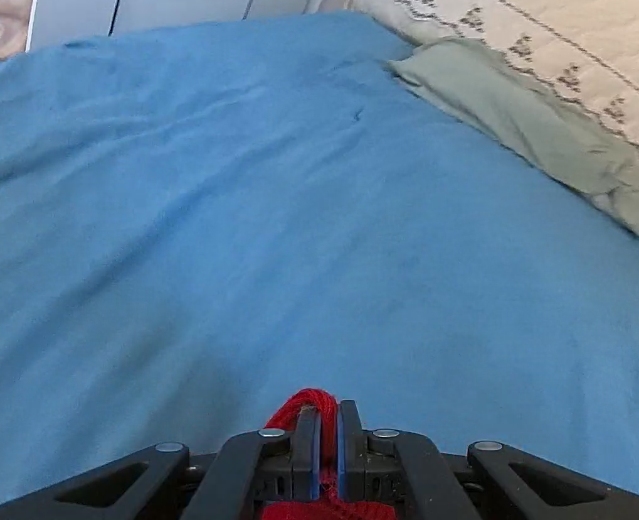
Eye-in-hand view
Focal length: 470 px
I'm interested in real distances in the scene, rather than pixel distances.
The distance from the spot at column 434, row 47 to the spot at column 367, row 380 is 875 millimeters.
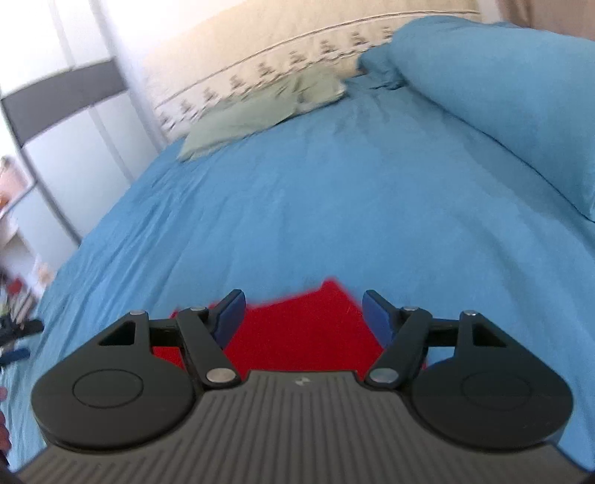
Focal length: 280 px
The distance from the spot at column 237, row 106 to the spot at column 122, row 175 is 721 millimeters.
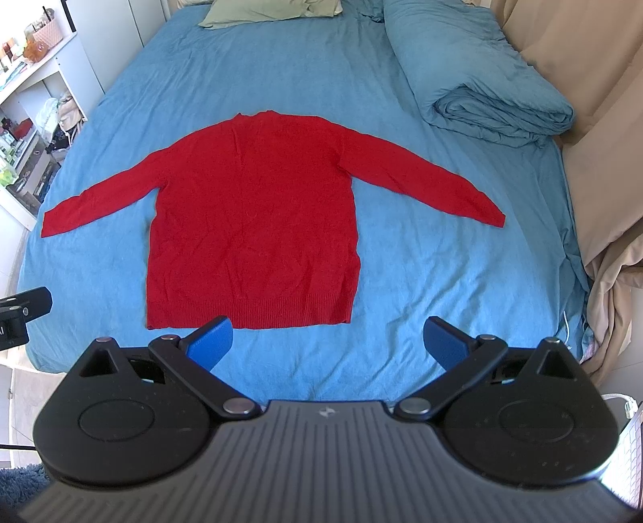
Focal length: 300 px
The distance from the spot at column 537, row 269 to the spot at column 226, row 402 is 781 millimeters.
